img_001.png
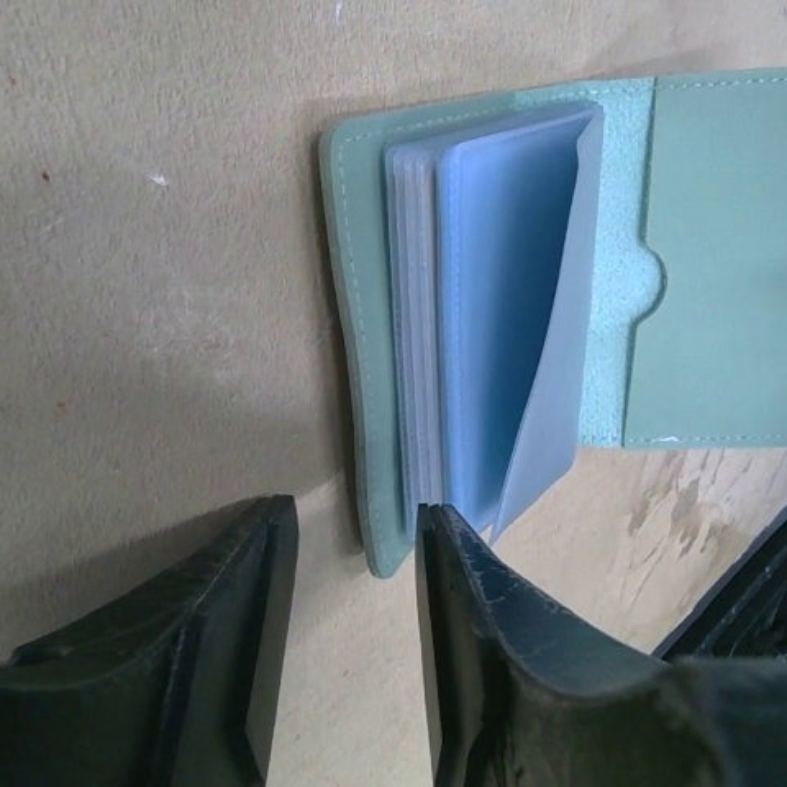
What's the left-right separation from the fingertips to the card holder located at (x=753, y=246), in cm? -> right by 10.3 centimetres
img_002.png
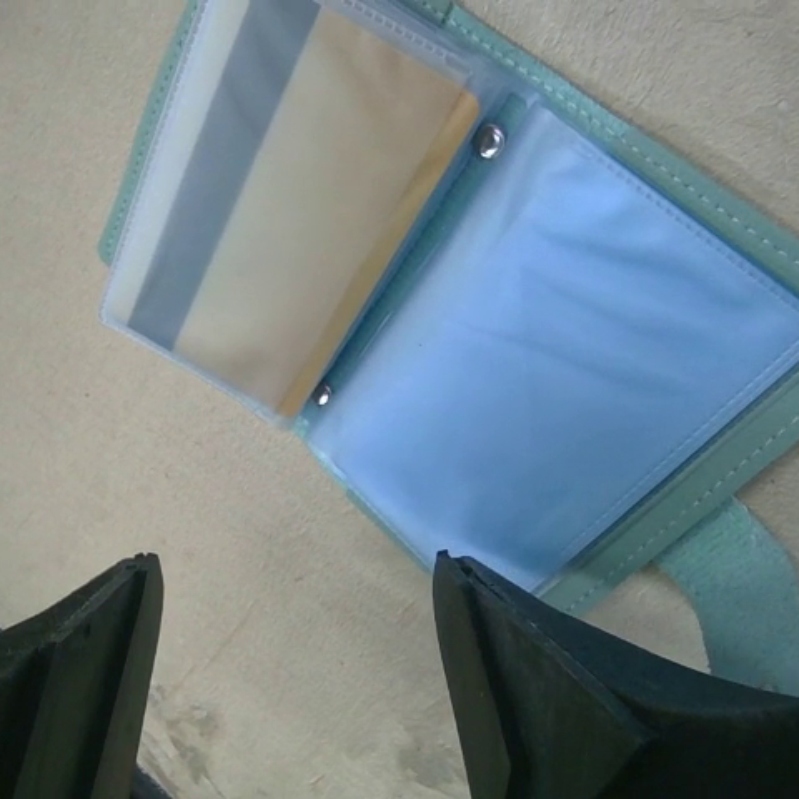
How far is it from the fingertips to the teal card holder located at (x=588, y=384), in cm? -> 7.0 centimetres
